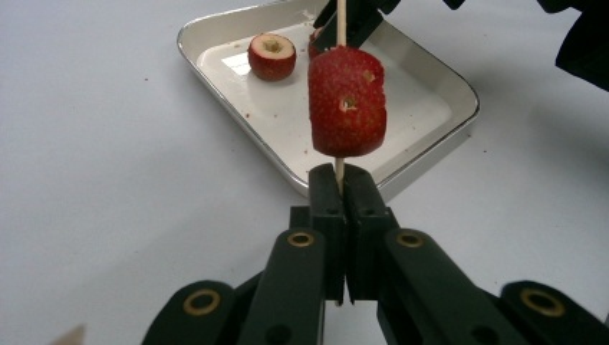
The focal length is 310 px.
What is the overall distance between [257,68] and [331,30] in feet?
0.16

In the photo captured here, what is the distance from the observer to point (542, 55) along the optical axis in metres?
0.30

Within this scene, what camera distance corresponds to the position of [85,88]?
16.6cm

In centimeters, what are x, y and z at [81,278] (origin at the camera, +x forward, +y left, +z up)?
(11.4, 8.3, -3.9)

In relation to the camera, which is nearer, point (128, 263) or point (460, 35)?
point (128, 263)

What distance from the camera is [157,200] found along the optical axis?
0.451ft

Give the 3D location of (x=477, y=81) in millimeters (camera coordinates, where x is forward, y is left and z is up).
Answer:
(248, -138, 73)

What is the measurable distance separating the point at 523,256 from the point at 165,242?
0.564 feet

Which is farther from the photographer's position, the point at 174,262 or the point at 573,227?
the point at 573,227

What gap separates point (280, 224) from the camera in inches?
5.60

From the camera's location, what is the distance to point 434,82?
8.68 inches

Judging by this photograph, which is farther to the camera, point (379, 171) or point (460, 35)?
point (460, 35)

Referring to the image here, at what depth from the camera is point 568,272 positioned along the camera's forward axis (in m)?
0.16

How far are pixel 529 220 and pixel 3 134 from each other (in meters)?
0.27

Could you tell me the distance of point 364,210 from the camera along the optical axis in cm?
7.6

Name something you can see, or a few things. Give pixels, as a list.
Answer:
- skewer (339,17)

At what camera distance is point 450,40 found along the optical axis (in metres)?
0.28

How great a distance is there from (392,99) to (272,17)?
103 mm
